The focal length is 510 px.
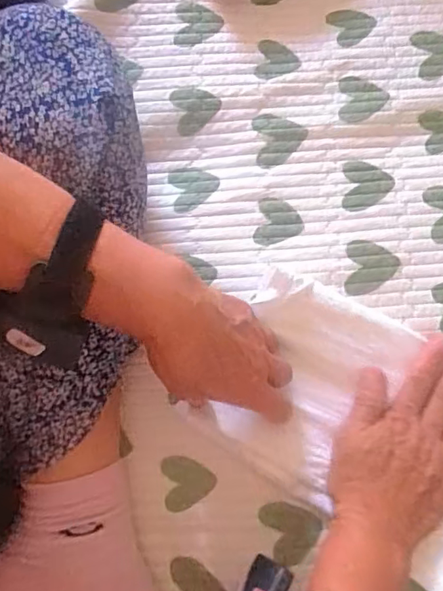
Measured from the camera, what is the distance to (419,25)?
0.463 meters

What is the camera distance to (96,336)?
37.2cm

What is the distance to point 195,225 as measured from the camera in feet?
1.477

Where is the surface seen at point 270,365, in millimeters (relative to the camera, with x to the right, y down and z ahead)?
(37, 49, 390)

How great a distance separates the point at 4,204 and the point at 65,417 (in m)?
0.172

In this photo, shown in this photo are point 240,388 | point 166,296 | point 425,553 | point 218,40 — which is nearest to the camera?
point 166,296

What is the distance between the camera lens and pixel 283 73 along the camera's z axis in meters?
0.459

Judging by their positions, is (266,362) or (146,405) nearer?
(266,362)

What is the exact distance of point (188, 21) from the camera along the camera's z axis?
0.459m

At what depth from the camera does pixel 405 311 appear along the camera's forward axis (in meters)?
0.449

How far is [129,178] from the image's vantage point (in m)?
0.364

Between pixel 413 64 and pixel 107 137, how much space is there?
311 mm

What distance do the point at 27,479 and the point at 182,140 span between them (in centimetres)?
30.2

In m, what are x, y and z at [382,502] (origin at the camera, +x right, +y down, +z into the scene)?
(0.119, 0.148, 0.398)

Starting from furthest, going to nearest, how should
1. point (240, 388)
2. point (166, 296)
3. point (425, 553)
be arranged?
point (425, 553)
point (240, 388)
point (166, 296)

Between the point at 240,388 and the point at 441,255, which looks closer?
the point at 240,388

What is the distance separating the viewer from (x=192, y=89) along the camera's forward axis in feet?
1.491

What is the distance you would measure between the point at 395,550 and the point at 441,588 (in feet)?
0.224

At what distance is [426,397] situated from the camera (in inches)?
17.00

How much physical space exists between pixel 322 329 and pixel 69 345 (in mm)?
206

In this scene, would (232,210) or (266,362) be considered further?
(232,210)

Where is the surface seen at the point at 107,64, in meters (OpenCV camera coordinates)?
(-0.082, -0.167, 0.349)

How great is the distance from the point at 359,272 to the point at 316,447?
150 millimetres
